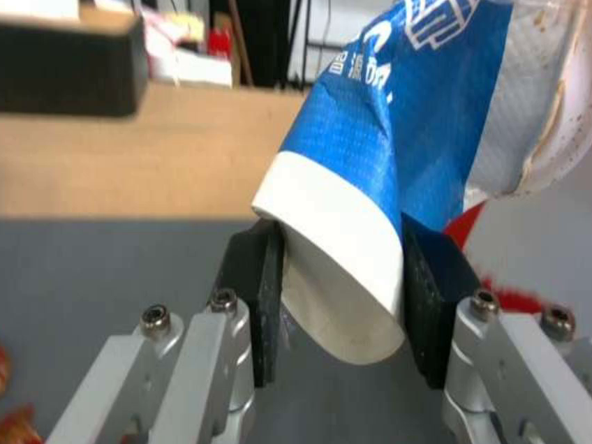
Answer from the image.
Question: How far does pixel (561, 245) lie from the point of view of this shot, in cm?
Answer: Estimated at 15.9 centimeters.

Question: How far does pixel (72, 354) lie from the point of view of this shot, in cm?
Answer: Estimated at 21.3 centimeters.

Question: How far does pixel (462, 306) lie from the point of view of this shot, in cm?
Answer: Estimated at 8.9 centimeters.

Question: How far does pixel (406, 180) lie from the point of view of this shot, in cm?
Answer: Estimated at 13.0 centimeters.

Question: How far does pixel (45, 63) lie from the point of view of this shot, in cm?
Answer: Estimated at 36.3 centimeters.

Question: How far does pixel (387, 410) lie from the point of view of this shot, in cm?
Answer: Estimated at 21.3 centimeters.

